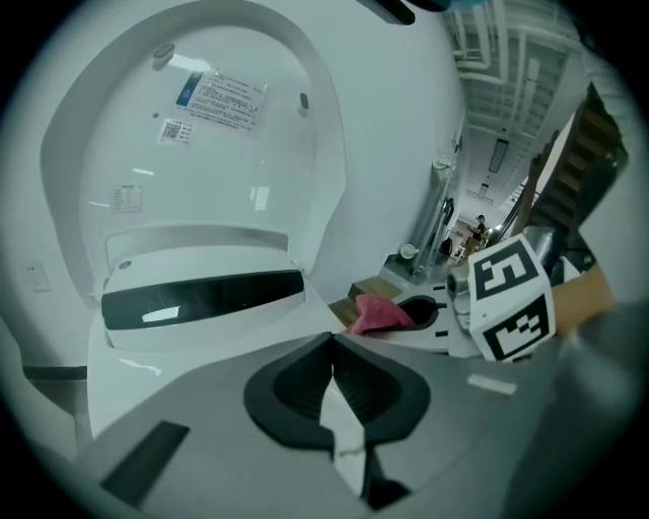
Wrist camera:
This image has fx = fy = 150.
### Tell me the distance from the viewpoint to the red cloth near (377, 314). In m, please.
0.159 m

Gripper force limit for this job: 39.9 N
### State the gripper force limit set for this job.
39.9 N

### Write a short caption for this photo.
Gripper in front of a white toilet

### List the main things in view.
toilet, lid labels, gripper, pink-red cloth, marker cube, stairs

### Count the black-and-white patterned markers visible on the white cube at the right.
two

